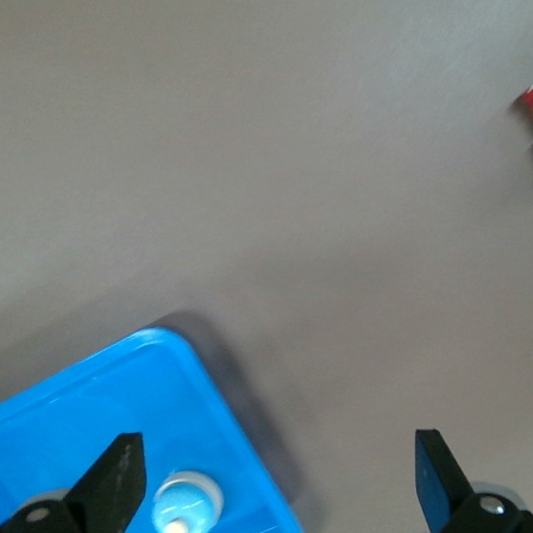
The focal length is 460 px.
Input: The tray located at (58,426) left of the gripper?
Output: Yep.
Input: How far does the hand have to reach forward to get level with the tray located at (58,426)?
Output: Something like 10.8 in.
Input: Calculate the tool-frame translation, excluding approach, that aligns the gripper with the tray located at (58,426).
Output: It's 9.2 in left and 4.9 in down in the gripper's frame.
